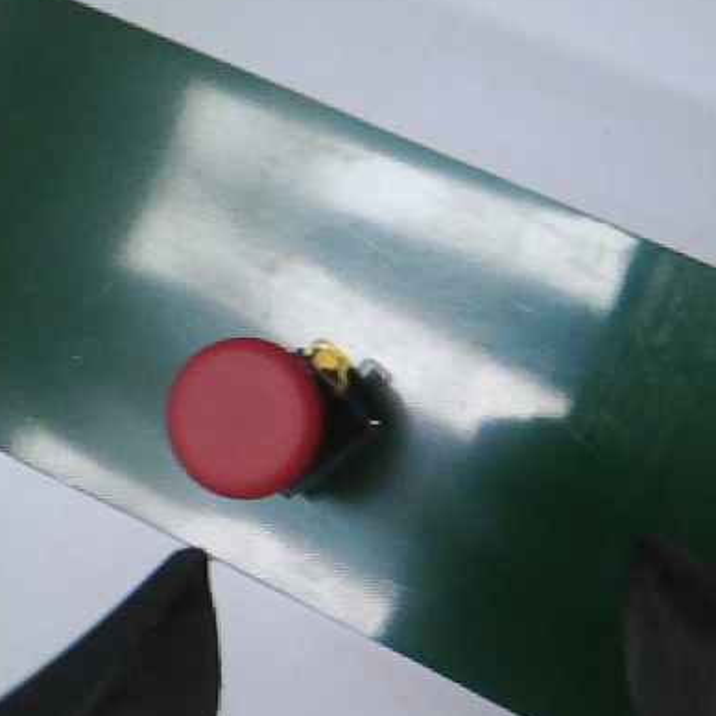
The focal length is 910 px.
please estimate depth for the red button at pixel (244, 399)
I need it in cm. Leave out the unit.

21.4

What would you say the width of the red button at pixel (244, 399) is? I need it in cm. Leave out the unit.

3.7

